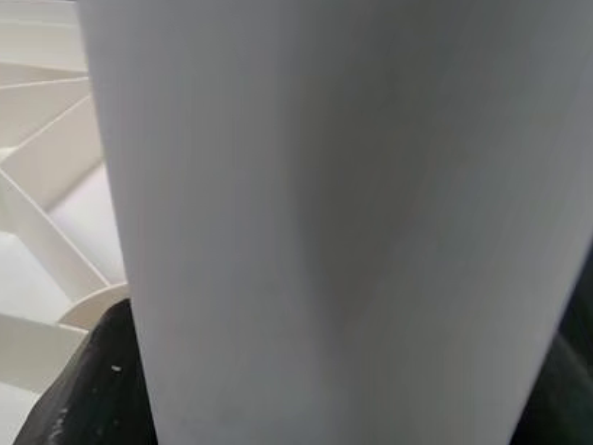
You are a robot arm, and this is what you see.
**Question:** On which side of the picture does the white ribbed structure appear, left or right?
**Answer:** Left

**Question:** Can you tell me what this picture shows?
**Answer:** A plain grey surface fills most of the view, with dark shapes at the lower corners and a white structure of thin ribs or walls on the left.

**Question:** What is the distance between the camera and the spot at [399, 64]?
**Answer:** about 0.044 m

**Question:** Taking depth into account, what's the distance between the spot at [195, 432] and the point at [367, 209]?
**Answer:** about 0.027 m

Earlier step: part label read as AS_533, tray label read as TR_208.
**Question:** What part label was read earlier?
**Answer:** It was AS_533

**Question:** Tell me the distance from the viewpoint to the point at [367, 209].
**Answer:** about 0.050 m

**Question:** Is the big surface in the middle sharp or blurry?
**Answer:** It looks blurry, with hardly any detail.

